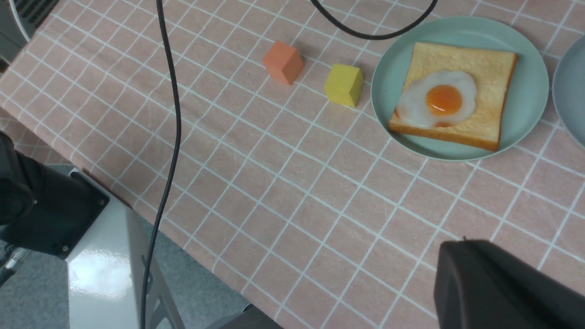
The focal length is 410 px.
> Exceeds 10 cm in width: the egg? Yes or no?
No.
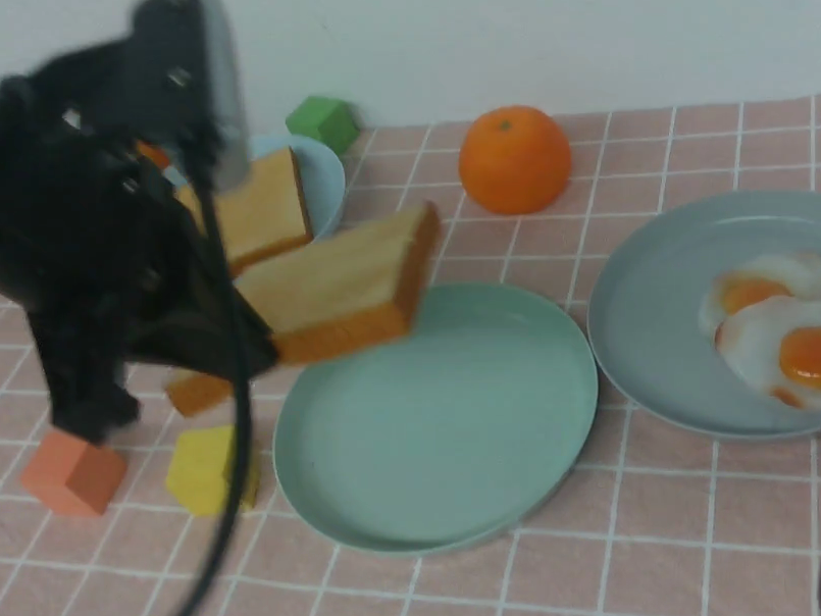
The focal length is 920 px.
> Exceeds 5.3 cm in width: the orange? Yes or no?
Yes.
